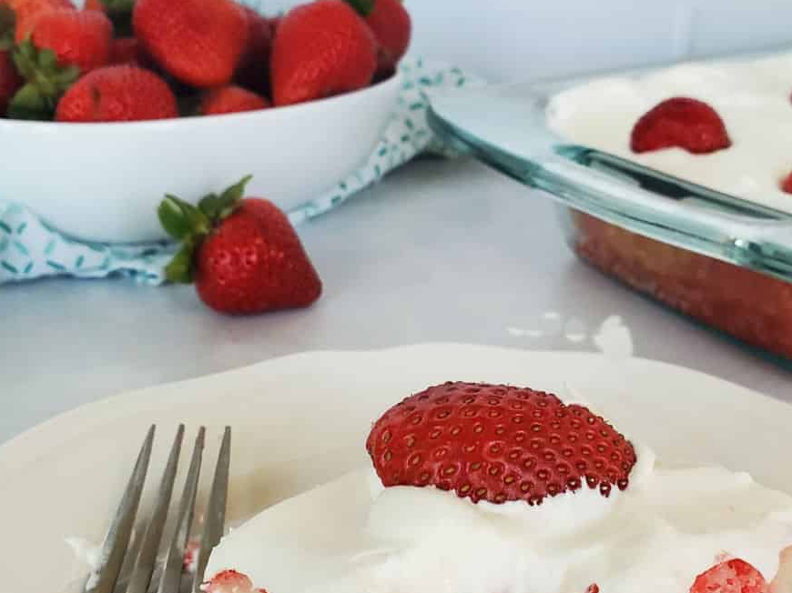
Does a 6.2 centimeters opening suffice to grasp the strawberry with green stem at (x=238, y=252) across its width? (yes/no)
yes
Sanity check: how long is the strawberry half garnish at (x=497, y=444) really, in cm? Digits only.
4.3
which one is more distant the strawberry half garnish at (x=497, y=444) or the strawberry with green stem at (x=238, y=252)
strawberry with green stem
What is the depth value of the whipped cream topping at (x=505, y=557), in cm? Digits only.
24.9
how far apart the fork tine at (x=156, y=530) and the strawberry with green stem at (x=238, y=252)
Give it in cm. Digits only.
12.2
